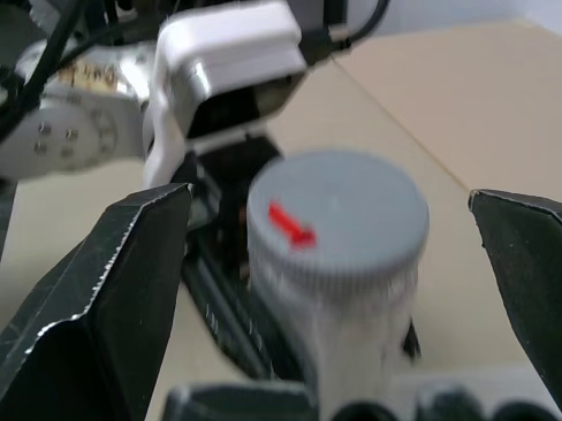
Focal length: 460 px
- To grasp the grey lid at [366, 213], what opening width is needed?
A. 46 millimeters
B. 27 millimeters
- A. 46 millimeters
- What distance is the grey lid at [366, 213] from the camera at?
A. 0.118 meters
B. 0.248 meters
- A. 0.118 meters
